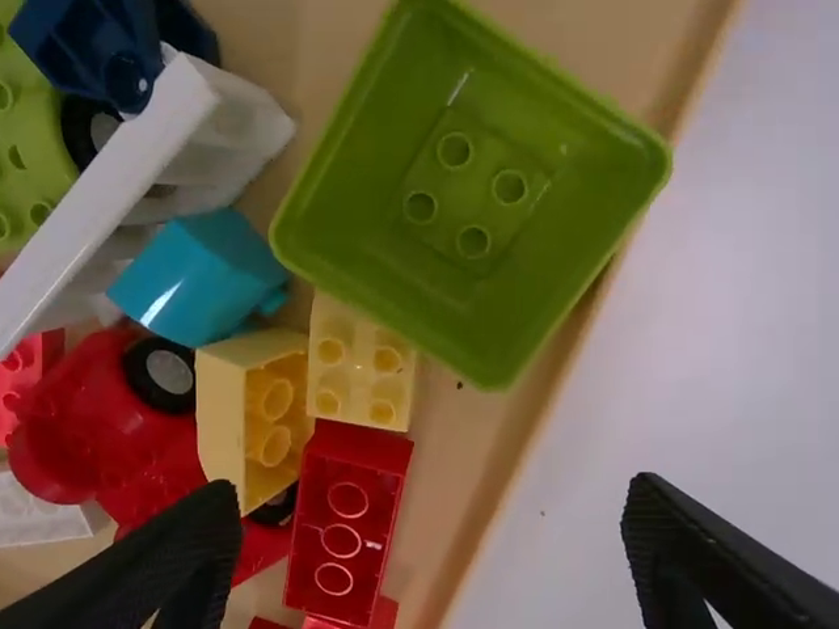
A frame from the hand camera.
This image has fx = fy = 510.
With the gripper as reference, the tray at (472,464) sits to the right.
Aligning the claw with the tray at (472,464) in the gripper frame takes 1 cm to the right and 5 cm down.
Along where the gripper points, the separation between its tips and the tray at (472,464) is 7 cm.
